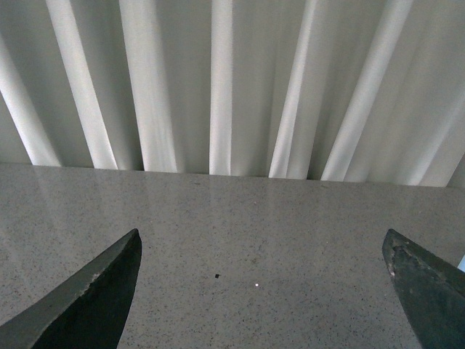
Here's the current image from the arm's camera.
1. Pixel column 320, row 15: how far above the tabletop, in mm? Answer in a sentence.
It's 322 millimeters up.
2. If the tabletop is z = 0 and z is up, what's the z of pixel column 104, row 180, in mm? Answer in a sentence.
It's 0 millimeters up.
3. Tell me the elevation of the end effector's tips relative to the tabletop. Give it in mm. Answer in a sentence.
The drop is 264 millimeters.
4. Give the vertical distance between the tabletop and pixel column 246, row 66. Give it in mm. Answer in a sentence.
It's 238 millimeters up.
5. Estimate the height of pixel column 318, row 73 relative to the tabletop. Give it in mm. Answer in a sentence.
It's 232 millimeters up.
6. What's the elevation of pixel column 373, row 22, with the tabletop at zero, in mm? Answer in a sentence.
It's 313 millimeters up.
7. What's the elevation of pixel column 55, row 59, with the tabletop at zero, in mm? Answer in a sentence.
It's 239 millimeters up.
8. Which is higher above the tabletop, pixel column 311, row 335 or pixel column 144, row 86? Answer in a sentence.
Pixel column 144, row 86 is higher.
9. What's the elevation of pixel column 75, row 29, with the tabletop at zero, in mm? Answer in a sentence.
It's 294 millimeters up.
